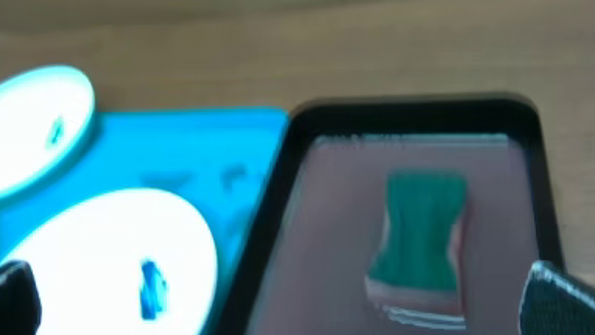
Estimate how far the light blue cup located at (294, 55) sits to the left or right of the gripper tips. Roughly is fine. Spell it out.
no light blue cup in this image
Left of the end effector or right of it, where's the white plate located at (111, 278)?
left
